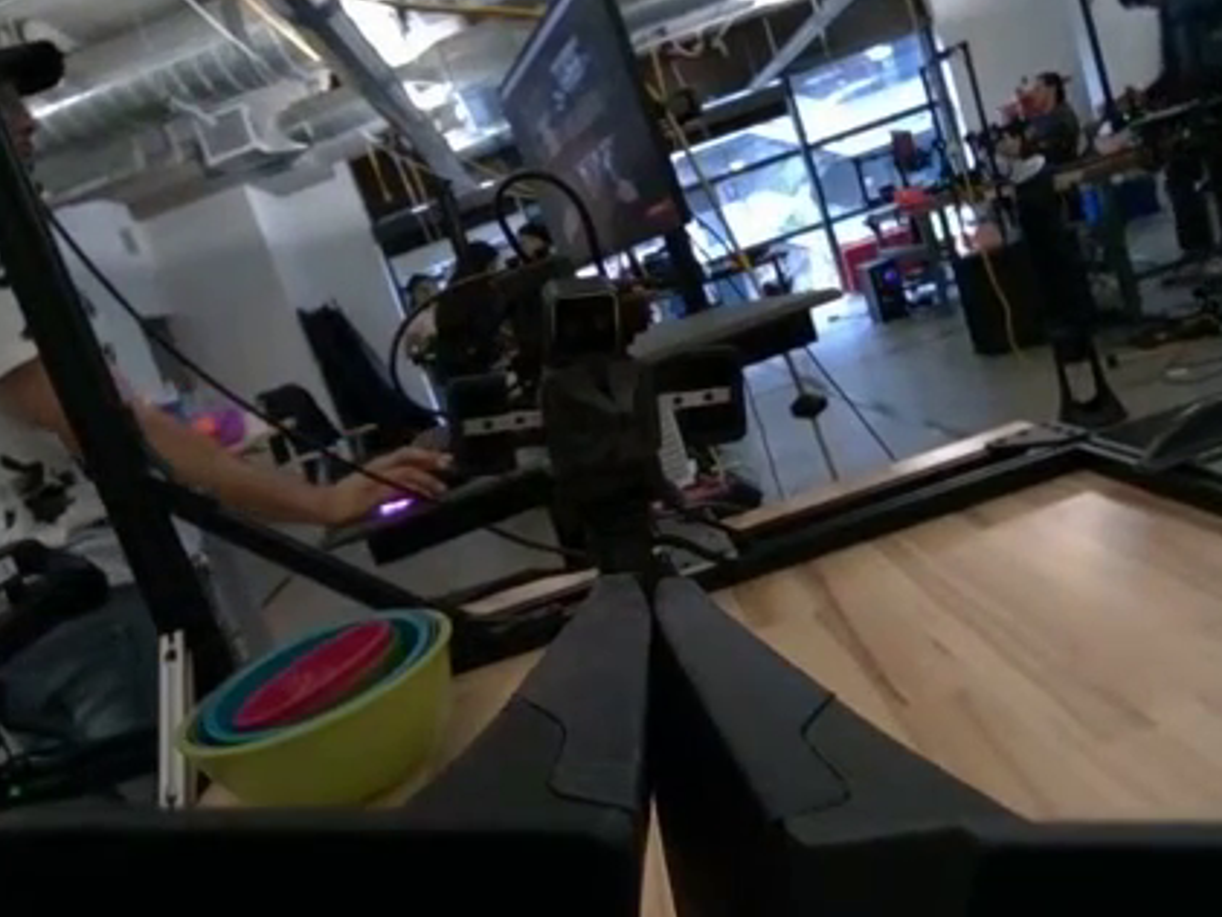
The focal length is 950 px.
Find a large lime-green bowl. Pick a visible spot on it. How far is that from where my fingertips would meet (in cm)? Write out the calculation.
Where the fingertips would meet: at (643, 611), depth ~ 10.9 cm
Large lime-green bowl: at (335, 761), depth ~ 55.5 cm
Forward = object depth - fingertip depth = 55.5 - 10.9 = 44.6 cm
Right of the fingertips ~ -13.8 cm
Down from the fingertips ~ 16.5 cm
Total distance = sqrt(forward**2 + right**2 + down**2) = sqrt(44.6**2 + (-13.8)**2 + 16.5**2) = 49.5 cm
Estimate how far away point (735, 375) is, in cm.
61.5
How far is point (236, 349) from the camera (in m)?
5.382
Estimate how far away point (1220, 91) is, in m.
3.799
